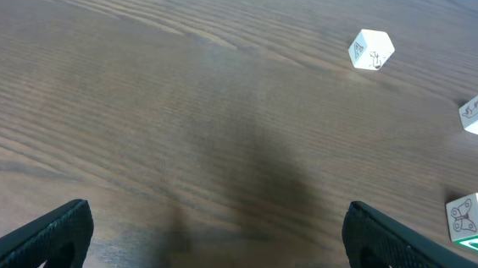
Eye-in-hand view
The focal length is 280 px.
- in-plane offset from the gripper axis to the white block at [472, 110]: 25.4 cm right, then 3.9 cm down
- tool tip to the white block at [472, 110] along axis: 17.5 cm
